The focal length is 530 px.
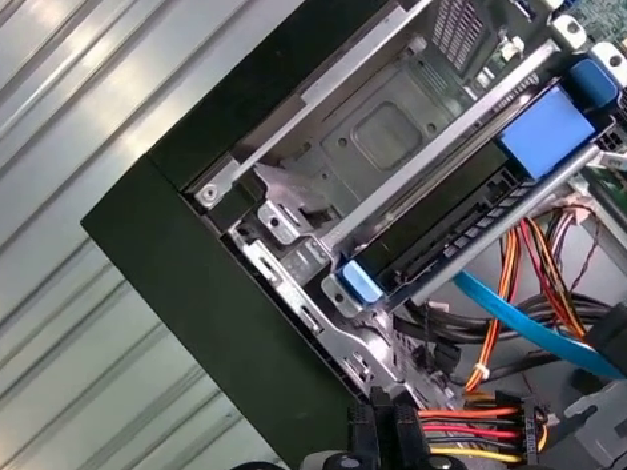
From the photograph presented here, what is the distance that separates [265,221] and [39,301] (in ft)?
0.90

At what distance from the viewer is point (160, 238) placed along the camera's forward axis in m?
0.19

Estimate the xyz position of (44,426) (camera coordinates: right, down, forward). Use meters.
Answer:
(-0.200, 0.143, 0.398)

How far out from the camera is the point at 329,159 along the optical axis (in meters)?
0.34

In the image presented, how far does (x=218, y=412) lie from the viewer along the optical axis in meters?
0.38

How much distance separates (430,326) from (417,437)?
0.16 metres

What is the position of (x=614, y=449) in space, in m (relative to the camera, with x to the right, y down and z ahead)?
(0.163, 0.116, 0.276)

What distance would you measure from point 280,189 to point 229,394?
83 millimetres

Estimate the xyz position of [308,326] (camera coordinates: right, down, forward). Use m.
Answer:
(-0.002, 0.032, 0.185)

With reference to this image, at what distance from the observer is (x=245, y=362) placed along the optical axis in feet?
0.60

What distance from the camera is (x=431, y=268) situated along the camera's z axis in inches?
7.84

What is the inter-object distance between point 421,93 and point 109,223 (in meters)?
0.22

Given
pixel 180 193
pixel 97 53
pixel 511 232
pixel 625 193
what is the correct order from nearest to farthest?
pixel 180 193
pixel 511 232
pixel 625 193
pixel 97 53

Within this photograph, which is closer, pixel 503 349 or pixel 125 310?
pixel 503 349

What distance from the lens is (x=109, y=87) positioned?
1.224ft

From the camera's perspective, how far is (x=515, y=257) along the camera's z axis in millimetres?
273

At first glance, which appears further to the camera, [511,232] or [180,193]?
[511,232]

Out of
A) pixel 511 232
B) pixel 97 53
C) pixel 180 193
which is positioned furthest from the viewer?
pixel 97 53

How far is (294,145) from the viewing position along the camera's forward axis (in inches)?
12.79

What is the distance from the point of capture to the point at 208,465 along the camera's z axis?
380 millimetres

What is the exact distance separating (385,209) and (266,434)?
0.300 feet

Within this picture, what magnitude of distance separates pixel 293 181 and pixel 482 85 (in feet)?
0.42

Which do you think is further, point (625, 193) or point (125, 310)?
point (125, 310)
